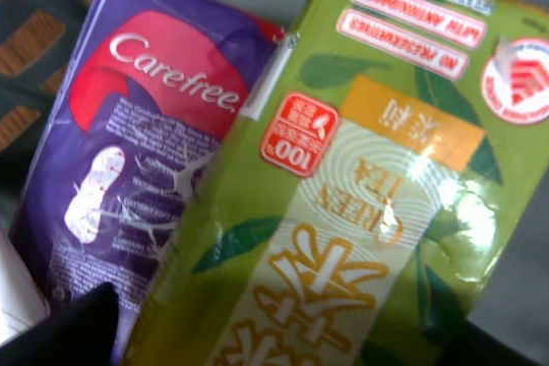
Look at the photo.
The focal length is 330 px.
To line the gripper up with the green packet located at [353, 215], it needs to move 20 millimetres right.
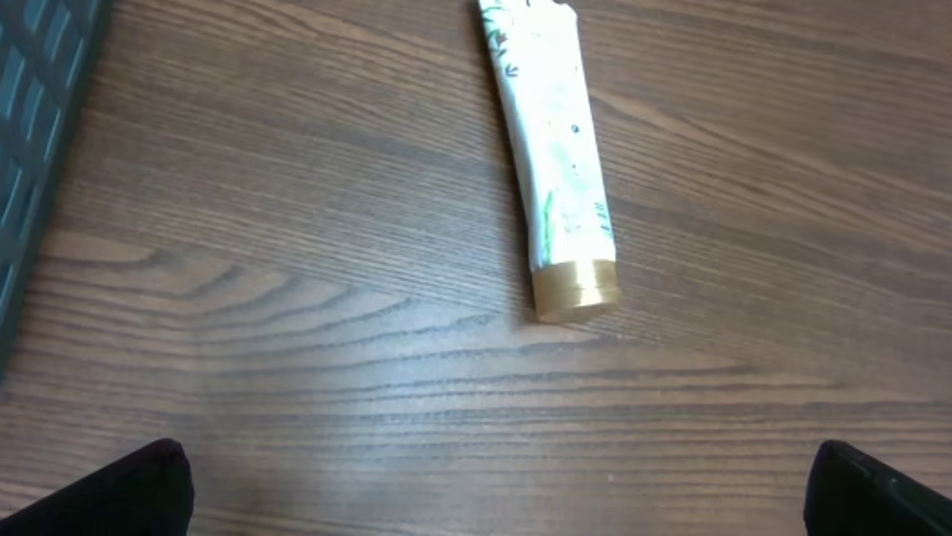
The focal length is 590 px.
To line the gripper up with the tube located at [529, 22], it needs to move 24 millimetres right.
